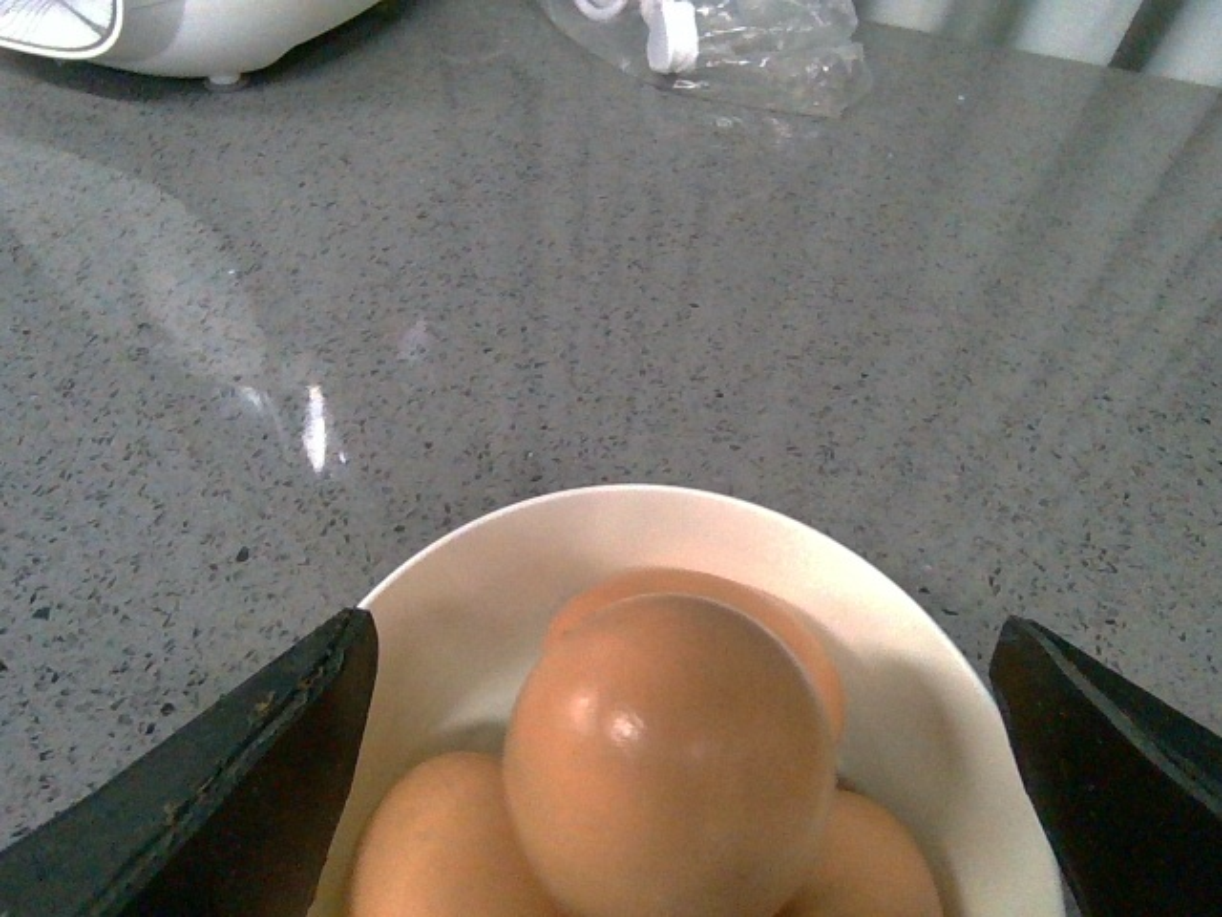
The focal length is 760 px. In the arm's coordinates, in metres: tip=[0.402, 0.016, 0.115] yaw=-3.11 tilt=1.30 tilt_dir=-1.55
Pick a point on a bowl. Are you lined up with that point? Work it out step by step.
Bowl: pixel (464, 610)
Where the gripper would land if lowered vertically: (672, 639)
Offset right in the image ≈ -0.033 m
Offset up in the image ≈ 0.024 m
Image right, in the arm's axes = (cos(yaw), sin(yaw)) = (cos(-3.11), sin(-3.11)) = (-1.000, -0.032)
Image up, in the arm's axes = (-sin(yaw), cos(yaw)) = (0.032, -1.000)
Move = offset right × image right + offset up × image up = -0.033 × (-1.000, -0.032) + 0.024 × (0.032, -1.000) = (0.034, -0.023) m
Target = tip + move = (0.402, 0.016) + (0.034, -0.023) = (0.436, -0.007) m
Length of the move = √(0.034² + (-0.023)²) = 0.041 m
Lined up (within 0.02 m)? 0.041 ≥ 0.02, so no
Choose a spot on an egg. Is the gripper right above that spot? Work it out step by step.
Egg: pixel (673, 749)
Where the gripper would land if lowered vertically: (672, 639)
Offset right in the image ≈ -0.002 m
Offset up in the image ≈ -0.018 m
Image right, in the arm's axes = (cos(yaw), sin(yaw)) = (cos(-3.11), sin(-3.11)) = (-1.000, -0.032)
Image up, in the arm's axes = (-sin(yaw), cos(yaw)) = (0.032, -1.000)
Move = offset right × image right + offset up × image up = -0.002 × (-1.000, -0.032) + (-0.018) × (0.032, -1.000) = (0.001, 0.018) m
Target = tip + move = (0.402, 0.016) + (0.001, 0.018) = (0.403, 0.034) m
Length of the move = √(0.001² + 0.018²) = 0.018 m
Lined up (within 0.02 m)? 0.018 < 0.02, so yes
